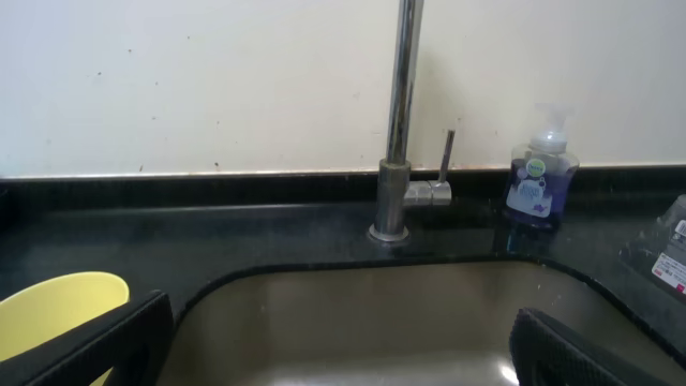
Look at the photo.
If a hand at the photo's centre retreats from the soap bottle at [543, 165], does it go right or left?
Options: right | left
left
Of the faucet or the soap bottle at [543, 165], which would a left-moving sweep hit last?
Options: the soap bottle | the faucet
the faucet
